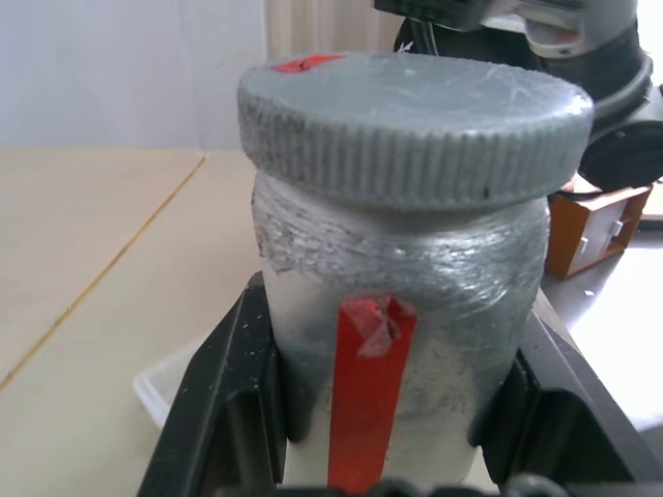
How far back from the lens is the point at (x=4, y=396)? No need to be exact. roughly 241 millimetres
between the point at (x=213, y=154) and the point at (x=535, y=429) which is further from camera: the point at (x=213, y=154)
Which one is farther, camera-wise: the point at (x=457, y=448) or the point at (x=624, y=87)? the point at (x=624, y=87)
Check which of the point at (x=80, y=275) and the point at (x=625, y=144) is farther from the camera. the point at (x=80, y=275)
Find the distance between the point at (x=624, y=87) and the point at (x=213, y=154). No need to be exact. roughly 514 millimetres
